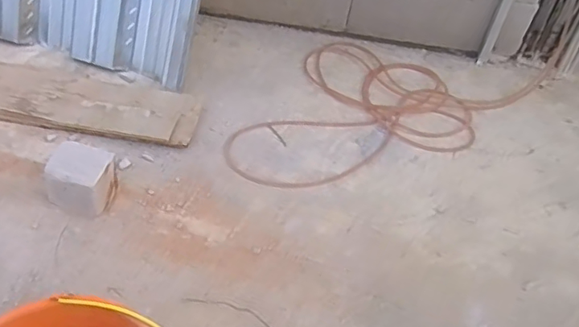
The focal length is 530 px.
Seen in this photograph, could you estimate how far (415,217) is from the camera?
4.657 feet

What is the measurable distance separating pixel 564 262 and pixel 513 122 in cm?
57.6

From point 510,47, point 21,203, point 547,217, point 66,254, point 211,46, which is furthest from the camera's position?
point 510,47

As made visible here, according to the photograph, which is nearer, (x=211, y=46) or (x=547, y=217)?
(x=547, y=217)

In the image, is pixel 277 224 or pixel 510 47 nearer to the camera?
pixel 277 224

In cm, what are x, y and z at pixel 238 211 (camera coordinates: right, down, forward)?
(-13.1, 12.2, 135.3)

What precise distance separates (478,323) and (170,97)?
1.045m

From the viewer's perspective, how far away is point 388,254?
1.322 metres

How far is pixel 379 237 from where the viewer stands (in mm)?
1358

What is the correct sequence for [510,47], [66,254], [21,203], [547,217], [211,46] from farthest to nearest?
[510,47] > [211,46] > [547,217] > [21,203] > [66,254]

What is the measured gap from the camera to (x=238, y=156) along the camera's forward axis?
59.14 inches

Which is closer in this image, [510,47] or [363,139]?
[363,139]

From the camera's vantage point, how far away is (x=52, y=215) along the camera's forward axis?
1.241 meters

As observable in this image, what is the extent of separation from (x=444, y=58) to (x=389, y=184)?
0.870m

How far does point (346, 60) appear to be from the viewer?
199.4 cm

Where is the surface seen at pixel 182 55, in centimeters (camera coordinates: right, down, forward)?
(-32.8, -33.3, 161.0)

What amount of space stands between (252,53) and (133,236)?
36.82 inches

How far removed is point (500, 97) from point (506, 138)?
0.271 m

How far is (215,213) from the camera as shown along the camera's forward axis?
52.35 inches

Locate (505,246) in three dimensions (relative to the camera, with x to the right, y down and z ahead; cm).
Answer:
(54.1, 20.7, 137.8)

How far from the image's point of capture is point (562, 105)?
6.448 feet

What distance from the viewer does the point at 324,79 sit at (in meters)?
1.853

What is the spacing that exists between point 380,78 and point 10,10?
132.5 centimetres
